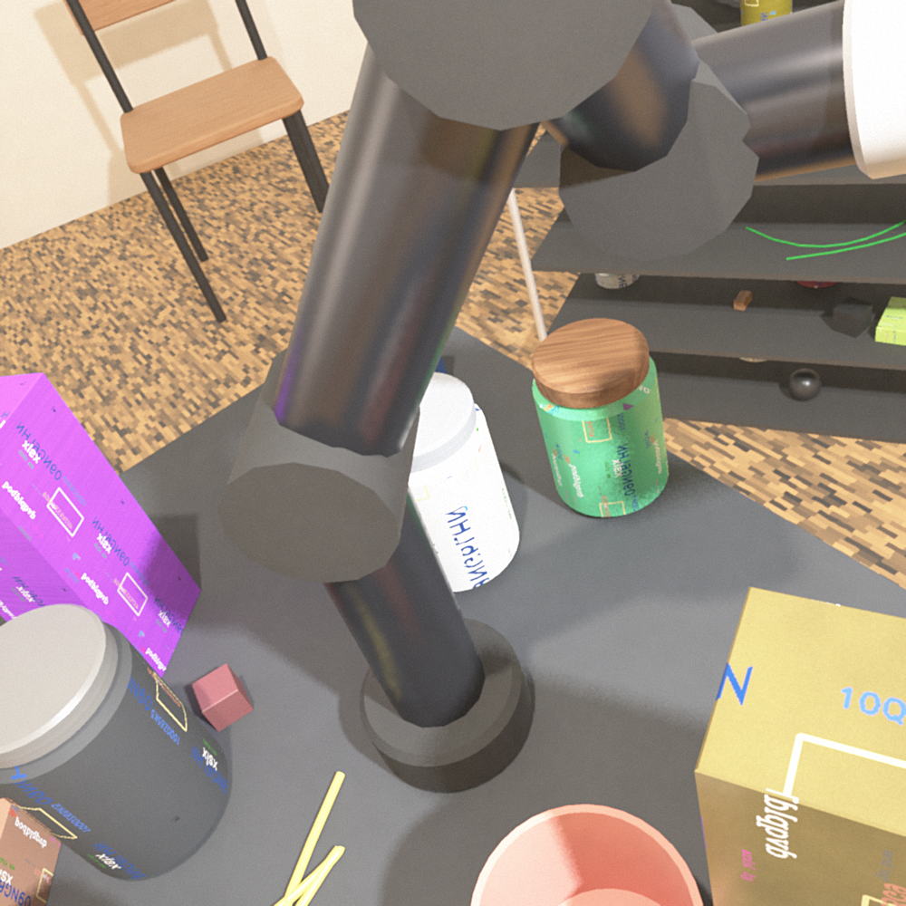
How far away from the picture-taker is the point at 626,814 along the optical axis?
0.34m

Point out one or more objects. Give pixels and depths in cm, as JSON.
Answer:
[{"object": "cube", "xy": [222, 697], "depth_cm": 49.8}]

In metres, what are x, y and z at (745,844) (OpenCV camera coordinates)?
(0.081, 0.109, 0.246)

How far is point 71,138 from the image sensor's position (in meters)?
2.96

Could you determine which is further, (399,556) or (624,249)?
(399,556)

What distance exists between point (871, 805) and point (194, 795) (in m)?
0.34

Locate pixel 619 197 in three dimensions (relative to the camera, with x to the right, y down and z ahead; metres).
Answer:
(0.057, -0.088, 0.304)

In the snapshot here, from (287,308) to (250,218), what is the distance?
0.60 meters

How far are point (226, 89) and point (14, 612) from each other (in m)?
2.05

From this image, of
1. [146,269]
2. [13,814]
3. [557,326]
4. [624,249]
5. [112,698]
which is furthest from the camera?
[146,269]

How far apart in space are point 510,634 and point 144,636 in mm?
221

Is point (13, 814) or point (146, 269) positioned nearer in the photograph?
point (13, 814)

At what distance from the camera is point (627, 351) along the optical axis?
0.49 meters

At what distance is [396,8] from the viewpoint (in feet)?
0.63

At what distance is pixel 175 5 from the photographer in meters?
2.84

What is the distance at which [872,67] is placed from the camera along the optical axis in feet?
0.84

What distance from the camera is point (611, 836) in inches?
13.86

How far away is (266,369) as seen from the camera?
6.983 ft
